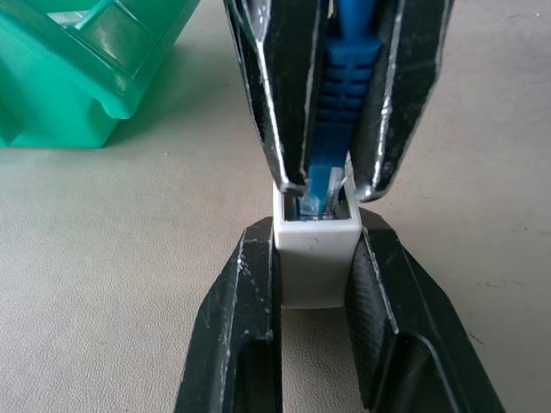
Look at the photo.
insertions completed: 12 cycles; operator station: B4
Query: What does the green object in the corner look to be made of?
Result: It looks like smooth, molded plastic.
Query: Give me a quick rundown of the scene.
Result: Two pairs of black jaws meet near the middle of the view, one holding a blue cable connector and the other a white socket piece. The connector's clear tip is at or in the socket opening. A green plastic container sits off to the upper left on a beige-gray surface.
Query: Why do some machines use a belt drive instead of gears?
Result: Belts run quietly, absorb shock and can link shafts that are far apart without needing lubrication.
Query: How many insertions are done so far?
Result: 12 cycles of insertion have been completed so far.
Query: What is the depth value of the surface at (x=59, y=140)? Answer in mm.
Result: 134
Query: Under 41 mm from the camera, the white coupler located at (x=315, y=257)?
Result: no
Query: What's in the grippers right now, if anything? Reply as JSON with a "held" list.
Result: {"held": ["blue cable connector", "white rectangular block with a socket"]}
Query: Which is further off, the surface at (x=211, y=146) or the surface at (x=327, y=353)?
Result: surface at (x=211, y=146)
